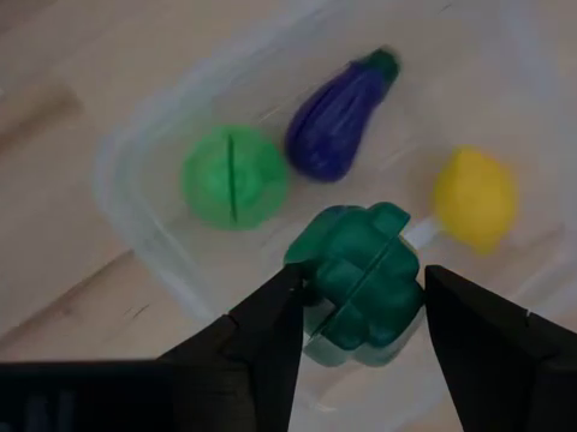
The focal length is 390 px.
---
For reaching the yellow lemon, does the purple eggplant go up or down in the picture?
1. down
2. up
1
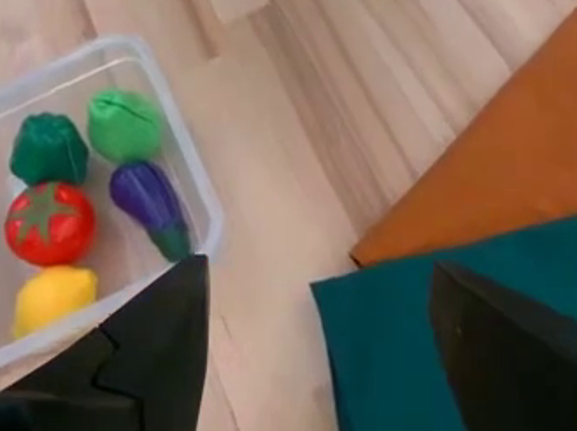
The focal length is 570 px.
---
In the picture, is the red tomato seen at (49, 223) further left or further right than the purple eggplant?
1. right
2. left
2
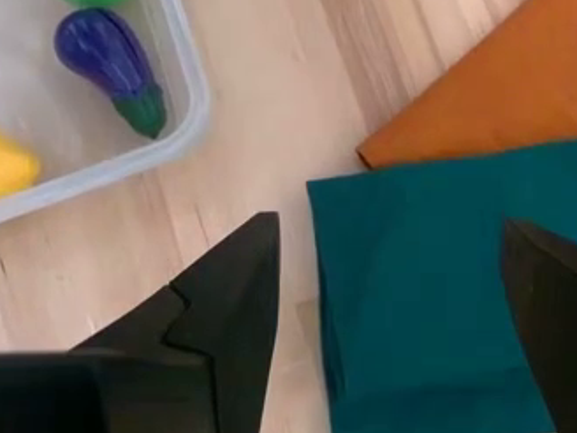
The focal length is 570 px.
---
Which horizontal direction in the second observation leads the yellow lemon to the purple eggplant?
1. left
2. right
2
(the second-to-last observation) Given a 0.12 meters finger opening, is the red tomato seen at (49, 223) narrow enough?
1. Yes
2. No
1
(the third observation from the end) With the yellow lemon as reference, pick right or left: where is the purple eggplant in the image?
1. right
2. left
2
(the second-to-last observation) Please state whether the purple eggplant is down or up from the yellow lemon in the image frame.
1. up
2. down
1
